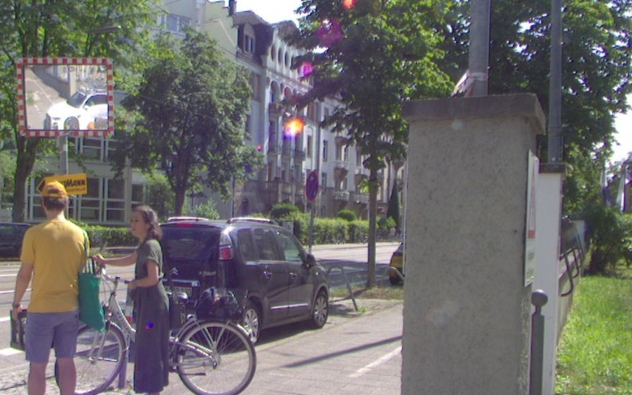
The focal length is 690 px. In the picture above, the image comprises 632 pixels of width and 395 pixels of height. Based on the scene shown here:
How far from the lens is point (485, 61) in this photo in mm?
3094

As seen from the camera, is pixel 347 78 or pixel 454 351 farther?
pixel 347 78

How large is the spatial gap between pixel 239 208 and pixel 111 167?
57.7 ft

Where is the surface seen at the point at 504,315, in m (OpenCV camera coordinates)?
(0.71, 0.44, 2.78)

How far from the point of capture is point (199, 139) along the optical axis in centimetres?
3893

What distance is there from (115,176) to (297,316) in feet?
116

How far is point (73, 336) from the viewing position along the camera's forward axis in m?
4.75

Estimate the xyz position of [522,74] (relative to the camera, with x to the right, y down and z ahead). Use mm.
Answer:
(7448, -4348, 27375)

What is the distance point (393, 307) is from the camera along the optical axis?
1419cm

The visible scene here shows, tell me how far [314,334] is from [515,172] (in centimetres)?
775

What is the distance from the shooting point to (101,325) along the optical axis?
4.75 m

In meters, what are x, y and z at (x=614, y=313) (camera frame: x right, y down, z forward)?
(4.45, 1.71, 11.30)

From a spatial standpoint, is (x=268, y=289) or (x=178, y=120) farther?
(x=178, y=120)

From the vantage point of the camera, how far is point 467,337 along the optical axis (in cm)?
1047

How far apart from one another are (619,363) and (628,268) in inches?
952

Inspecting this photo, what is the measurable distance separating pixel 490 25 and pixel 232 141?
35.6 m

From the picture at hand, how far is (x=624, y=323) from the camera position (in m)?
10.5

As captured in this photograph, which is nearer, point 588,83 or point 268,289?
point 268,289

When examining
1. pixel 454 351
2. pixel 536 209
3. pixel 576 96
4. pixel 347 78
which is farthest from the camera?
pixel 576 96

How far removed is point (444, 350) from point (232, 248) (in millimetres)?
3006

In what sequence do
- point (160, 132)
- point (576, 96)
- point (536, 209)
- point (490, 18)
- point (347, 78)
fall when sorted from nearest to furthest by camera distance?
point (536, 209) < point (490, 18) < point (347, 78) < point (576, 96) < point (160, 132)

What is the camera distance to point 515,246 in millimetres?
2780

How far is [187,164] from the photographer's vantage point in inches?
1615
